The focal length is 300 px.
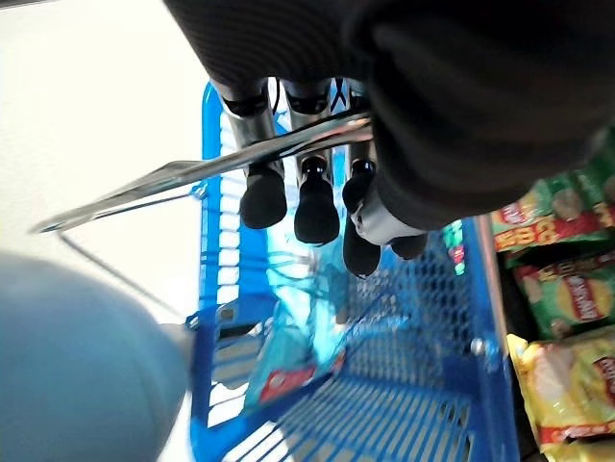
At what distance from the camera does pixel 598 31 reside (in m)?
0.04

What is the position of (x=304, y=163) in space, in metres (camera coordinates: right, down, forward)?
(-0.005, -0.040, 0.140)

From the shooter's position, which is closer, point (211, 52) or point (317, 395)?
point (211, 52)

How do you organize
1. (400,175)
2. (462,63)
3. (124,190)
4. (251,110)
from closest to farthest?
1. (462,63)
2. (400,175)
3. (251,110)
4. (124,190)

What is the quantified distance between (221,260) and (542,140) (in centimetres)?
30.4

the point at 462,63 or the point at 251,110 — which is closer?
the point at 462,63

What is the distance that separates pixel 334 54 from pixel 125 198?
0.458 ft

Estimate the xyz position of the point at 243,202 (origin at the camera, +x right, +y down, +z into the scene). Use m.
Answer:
(-0.029, -0.019, 0.123)

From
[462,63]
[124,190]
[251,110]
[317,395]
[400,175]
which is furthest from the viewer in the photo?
[317,395]

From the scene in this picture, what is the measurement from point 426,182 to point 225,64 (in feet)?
0.19

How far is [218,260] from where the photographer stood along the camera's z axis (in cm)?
31.5

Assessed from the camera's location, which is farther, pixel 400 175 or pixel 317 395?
pixel 317 395

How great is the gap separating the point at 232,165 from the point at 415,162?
78 millimetres

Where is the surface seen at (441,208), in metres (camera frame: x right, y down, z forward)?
(0.030, -0.009, 0.070)

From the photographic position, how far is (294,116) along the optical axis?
12.1 cm

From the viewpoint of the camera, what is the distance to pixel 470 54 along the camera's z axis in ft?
0.14

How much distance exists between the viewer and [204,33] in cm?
6.6

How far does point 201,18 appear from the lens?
0.06 meters

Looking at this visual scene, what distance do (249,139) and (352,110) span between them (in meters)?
0.04

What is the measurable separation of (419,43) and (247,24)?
0.04 metres

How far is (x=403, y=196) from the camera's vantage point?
0.239 ft

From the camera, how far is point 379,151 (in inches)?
2.79

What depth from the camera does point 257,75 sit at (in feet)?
0.26
